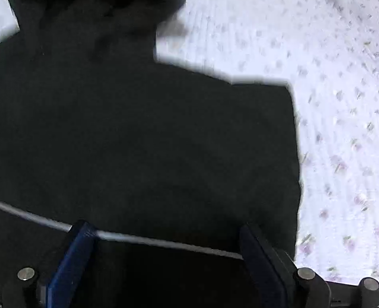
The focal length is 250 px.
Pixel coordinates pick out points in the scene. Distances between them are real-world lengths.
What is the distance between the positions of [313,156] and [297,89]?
11.2 centimetres

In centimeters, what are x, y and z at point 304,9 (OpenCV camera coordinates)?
(30.8, -37.0, 50.2)

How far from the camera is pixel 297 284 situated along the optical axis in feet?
0.241

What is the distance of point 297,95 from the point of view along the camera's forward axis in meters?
0.294

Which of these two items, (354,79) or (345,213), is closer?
(345,213)

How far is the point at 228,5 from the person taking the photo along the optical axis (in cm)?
45.8

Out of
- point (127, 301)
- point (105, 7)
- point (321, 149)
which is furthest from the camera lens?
point (105, 7)

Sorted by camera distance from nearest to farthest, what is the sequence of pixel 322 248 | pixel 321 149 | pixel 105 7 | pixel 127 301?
pixel 127 301 < pixel 322 248 < pixel 321 149 < pixel 105 7

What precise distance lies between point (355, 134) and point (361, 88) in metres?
0.138

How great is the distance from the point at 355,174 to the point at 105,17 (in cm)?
39.6

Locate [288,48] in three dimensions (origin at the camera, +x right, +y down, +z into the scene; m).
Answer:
(0.173, -0.180, 0.372)

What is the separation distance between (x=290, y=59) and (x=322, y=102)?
0.331 feet

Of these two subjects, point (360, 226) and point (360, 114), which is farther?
point (360, 114)

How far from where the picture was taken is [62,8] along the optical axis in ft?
1.011

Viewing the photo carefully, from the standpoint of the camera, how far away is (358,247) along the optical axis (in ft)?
0.565

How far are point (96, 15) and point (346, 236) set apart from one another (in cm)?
42.8

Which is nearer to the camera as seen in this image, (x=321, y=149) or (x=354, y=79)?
(x=321, y=149)

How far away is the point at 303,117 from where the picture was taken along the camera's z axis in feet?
0.883

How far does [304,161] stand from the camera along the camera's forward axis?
229 millimetres

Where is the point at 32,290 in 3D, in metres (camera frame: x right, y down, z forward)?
(-0.052, 0.047, 0.061)

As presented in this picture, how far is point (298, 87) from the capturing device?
0.305 meters

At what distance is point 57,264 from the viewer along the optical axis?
77 mm

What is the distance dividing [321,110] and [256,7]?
0.331 meters
